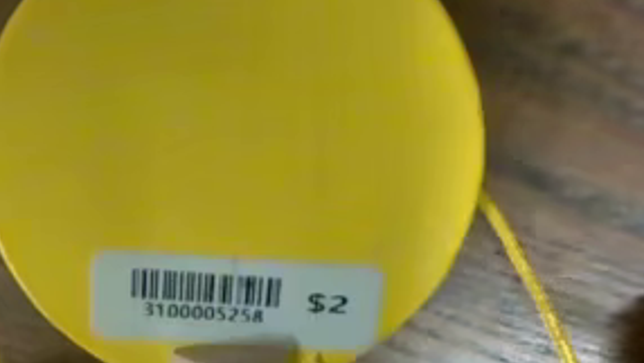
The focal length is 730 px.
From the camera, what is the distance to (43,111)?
0.073 m

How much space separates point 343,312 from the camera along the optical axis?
3.15 inches

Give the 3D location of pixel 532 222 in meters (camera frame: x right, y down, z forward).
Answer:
(0.023, 0.005, 0.087)

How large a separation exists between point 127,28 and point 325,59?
0.020 metres

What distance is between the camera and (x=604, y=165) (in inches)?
3.38

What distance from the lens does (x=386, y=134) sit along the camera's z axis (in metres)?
0.077

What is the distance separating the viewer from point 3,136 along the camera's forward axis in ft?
0.239

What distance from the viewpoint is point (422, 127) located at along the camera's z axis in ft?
0.252

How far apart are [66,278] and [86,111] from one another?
0.018 meters

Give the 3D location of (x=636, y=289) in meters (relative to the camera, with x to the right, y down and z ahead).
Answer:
(0.035, 0.013, 0.089)

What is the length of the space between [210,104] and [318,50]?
0.039 feet

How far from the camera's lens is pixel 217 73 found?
7.4cm

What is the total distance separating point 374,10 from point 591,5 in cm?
2.3

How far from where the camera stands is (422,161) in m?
0.077

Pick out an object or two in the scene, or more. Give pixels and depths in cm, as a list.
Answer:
- yellow toy drum [230,111]: 7.5 cm
